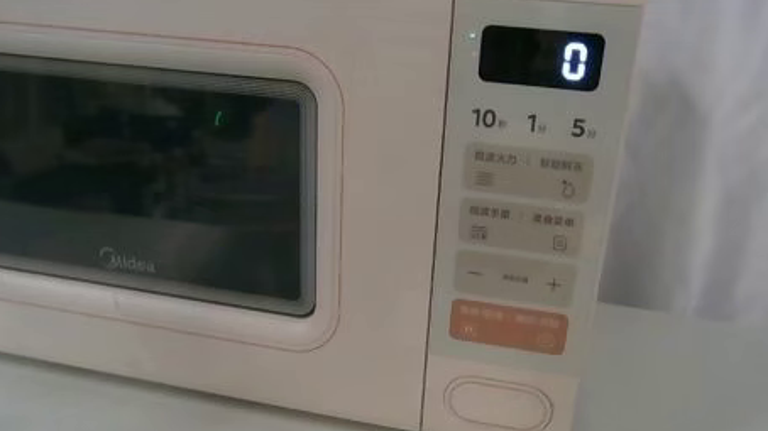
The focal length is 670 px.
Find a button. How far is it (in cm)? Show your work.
Pixel: (482, 401)
Opposite edges: (445, 395), (550, 413)
Size in pixels = √((550 - 445)² + (413 - 395)²) = 107 px
Physical size ≈ 5.6 cm
Depth = focal length × physical size / size in pixels = 670 × 5.6 / 107 = 35.1 cm
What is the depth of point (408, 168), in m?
0.32
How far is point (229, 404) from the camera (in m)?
0.41
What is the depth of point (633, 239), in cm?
65.9
